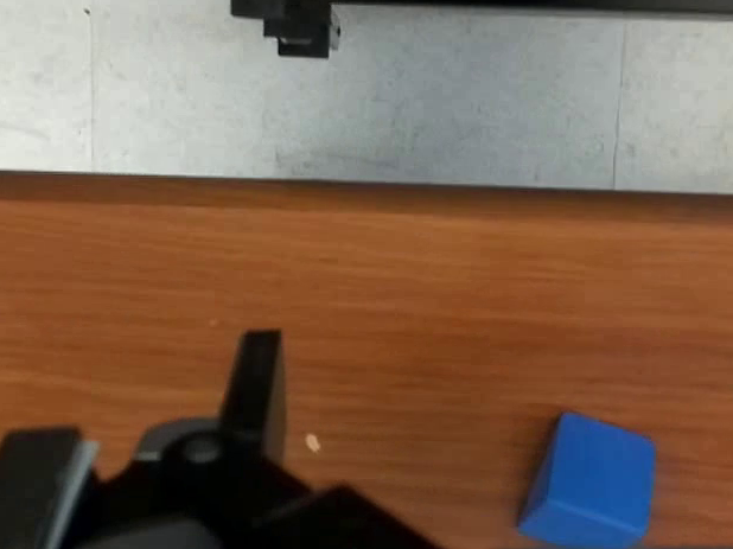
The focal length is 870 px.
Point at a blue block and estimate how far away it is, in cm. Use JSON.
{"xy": [596, 476], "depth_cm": 25.2}
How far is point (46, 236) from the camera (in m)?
0.269
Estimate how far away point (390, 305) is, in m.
0.265
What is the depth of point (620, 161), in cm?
100.7
